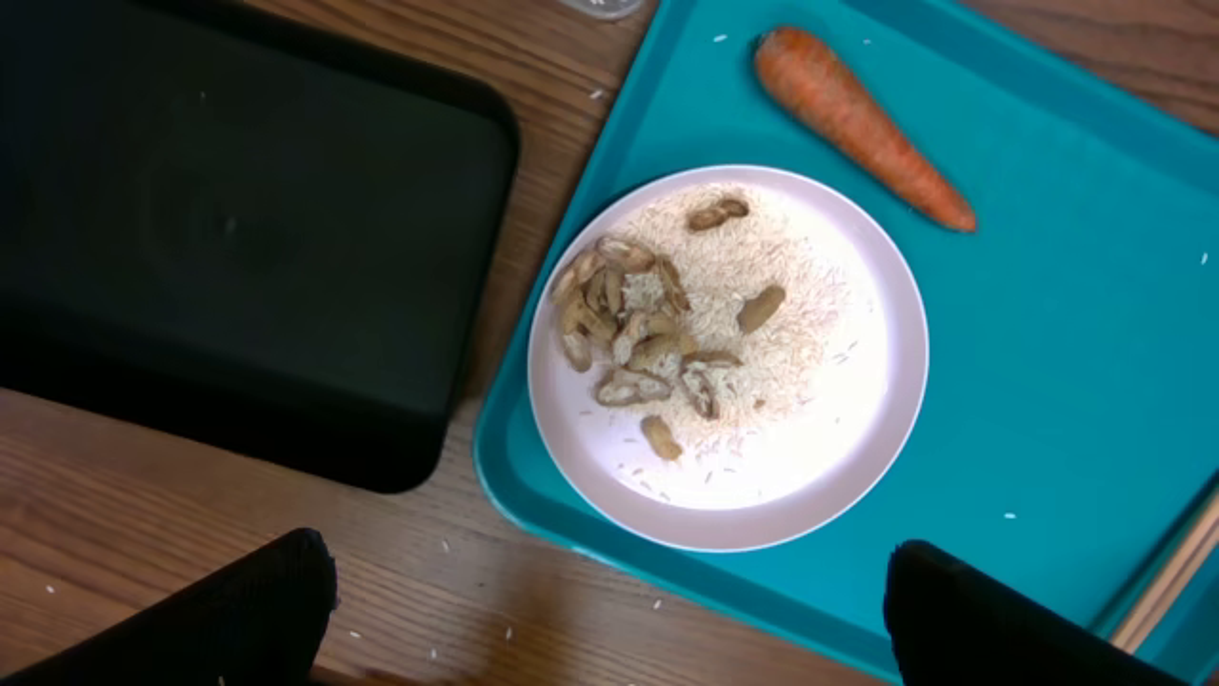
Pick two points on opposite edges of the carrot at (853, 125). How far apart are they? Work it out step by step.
Actual span ≈ 12.3 cm
Edge pixels: (766, 37), (958, 230)
Span in the image = √((958 − 766)² + (230 − 37)²) = 272 px
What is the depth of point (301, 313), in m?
0.302
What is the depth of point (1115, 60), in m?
0.280
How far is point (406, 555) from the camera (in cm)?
33.4
